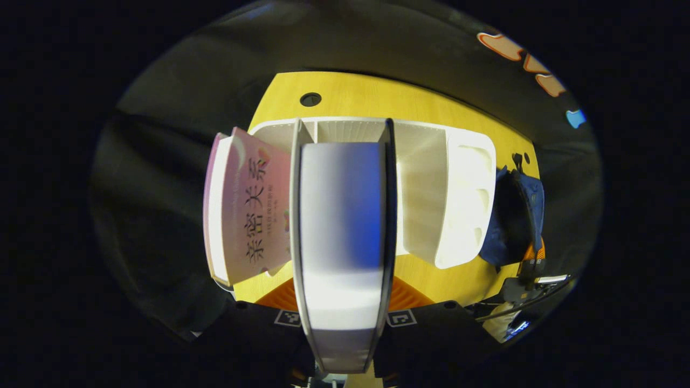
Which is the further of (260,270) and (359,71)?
(359,71)

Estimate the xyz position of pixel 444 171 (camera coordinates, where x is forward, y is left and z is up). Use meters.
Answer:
(0.203, -0.133, 0.040)

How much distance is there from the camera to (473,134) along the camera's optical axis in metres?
0.191

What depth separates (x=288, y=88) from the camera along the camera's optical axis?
0.350m

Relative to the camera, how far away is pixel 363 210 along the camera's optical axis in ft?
0.262

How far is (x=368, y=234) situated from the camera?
7.8cm

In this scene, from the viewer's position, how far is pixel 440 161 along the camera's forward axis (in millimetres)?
213

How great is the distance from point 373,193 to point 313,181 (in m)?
0.030

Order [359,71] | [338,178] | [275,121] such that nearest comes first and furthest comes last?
[338,178], [275,121], [359,71]

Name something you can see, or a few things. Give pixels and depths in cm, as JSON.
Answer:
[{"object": "shelf", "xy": [431, 188], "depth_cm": 24.1}, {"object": "pink book", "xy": [253, 210], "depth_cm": 15.1}]

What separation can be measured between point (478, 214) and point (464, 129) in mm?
337

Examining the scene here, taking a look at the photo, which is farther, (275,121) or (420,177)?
(420,177)

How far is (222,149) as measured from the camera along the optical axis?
11.5cm

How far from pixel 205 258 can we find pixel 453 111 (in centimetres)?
137.5

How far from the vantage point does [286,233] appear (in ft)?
0.688

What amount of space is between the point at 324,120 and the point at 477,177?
0.235 m

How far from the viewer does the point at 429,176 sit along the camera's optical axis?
0.806 ft

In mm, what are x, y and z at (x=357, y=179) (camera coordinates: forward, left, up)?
(82, -5, 10)
